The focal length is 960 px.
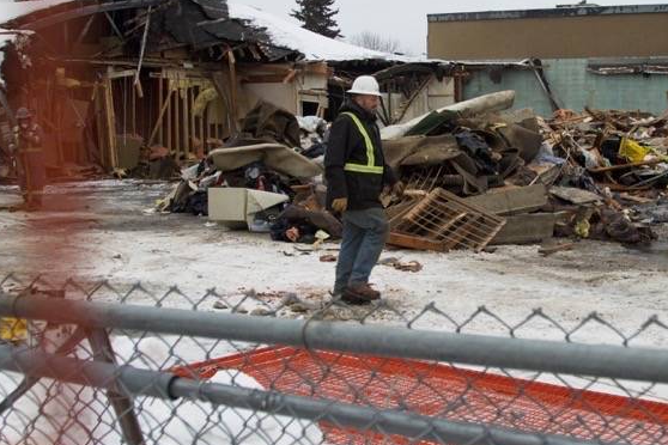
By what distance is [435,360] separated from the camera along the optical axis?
5.12ft

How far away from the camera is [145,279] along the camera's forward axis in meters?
8.88

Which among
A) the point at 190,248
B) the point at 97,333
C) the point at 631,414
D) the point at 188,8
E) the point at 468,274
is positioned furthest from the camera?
the point at 188,8

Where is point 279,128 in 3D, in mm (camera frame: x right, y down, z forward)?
(-927, -1651, 17123)

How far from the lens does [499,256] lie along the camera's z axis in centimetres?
974

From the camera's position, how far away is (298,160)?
1220 cm

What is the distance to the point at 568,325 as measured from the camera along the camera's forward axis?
22.2 ft

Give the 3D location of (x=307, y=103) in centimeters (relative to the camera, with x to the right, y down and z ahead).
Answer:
(-59, -277, 2259)

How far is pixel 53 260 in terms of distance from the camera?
2.35 meters

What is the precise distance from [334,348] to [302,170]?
414 inches

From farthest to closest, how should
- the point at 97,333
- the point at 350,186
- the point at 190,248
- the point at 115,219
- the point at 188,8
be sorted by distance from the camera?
1. the point at 188,8
2. the point at 115,219
3. the point at 190,248
4. the point at 350,186
5. the point at 97,333

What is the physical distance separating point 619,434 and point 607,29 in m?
29.9

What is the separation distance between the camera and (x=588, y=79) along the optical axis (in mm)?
28423

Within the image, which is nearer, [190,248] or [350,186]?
[350,186]

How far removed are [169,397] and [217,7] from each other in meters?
19.4

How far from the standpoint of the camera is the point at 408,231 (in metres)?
10.3

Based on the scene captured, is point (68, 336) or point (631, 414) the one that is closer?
point (68, 336)

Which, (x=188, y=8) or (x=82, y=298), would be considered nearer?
(x=82, y=298)

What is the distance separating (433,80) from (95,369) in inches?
923

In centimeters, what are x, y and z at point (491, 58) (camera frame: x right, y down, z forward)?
(570, -597, 3442)

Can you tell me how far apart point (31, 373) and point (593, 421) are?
2.94m

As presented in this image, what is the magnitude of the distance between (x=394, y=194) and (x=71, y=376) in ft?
29.3

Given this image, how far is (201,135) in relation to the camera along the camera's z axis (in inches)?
856
